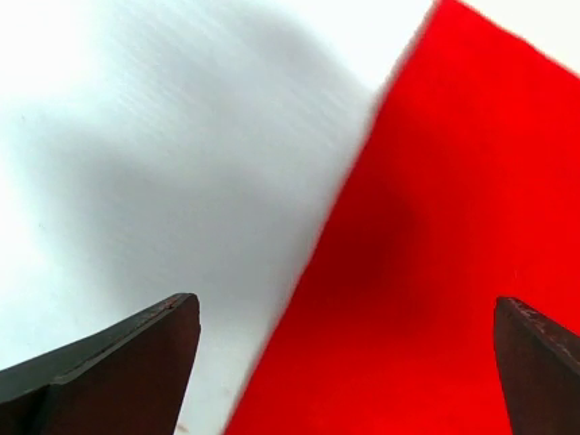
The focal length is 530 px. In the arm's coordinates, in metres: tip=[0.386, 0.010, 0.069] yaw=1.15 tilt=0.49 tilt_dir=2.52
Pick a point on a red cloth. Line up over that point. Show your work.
Red cloth: at (502, 178)
Where the gripper would land: (333, 232)
Gap right in the image ≈ 0.063 m
Gap up in the image ≈ 0.021 m
Image right, in the arm's axes = (cos(yaw), sin(yaw)) = (cos(1.15), sin(1.15)) = (0.408, 0.913)
Image up, in the arm's axes = (-sin(yaw), cos(yaw)) = (-0.913, 0.408)
Move = gap right × image right + gap up × image up = 0.063 × (0.408, 0.913) + 0.021 × (-0.913, 0.408) = (0.007, 0.066) m
Goal = tip + move = (0.386, 0.010) + (0.007, 0.066) = (0.393, 0.076) m
Length of the move = √(0.007² + 0.066²) = 0.066 m
Already lined up (within 0.02 m)? 0.066 ≥ 0.02, so no
